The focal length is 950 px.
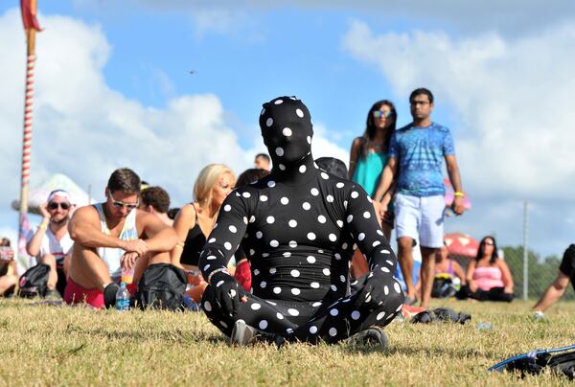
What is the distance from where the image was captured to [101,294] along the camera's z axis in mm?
9484

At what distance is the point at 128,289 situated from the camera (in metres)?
9.54

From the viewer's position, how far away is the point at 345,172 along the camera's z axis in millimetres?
8547

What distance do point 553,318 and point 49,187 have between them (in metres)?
14.3

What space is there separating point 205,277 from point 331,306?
74cm

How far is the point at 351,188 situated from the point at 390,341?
3.37 ft

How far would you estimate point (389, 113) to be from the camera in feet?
36.6

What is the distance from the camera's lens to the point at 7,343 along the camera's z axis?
545 centimetres

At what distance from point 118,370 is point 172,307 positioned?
4.35 meters

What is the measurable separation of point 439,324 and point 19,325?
10.8 feet

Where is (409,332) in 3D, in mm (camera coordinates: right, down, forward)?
(860, 981, 6695)

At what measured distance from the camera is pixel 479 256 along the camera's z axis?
19.9 metres

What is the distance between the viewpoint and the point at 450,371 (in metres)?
4.58

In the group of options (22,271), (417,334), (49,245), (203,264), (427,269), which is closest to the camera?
(203,264)

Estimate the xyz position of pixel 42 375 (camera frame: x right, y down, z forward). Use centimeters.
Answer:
(-109, 81, 424)

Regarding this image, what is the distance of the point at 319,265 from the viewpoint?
5.68 meters

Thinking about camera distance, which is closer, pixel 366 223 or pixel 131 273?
pixel 366 223

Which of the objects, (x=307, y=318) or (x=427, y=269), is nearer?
(x=307, y=318)

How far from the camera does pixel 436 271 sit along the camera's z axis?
66.3 feet

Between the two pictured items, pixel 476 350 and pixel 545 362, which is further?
pixel 476 350

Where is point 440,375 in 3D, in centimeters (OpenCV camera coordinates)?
(71, 85, 445)

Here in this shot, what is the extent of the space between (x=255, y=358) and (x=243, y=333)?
1.66 ft

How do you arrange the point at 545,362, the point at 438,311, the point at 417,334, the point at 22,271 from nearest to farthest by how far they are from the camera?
the point at 545,362
the point at 417,334
the point at 438,311
the point at 22,271
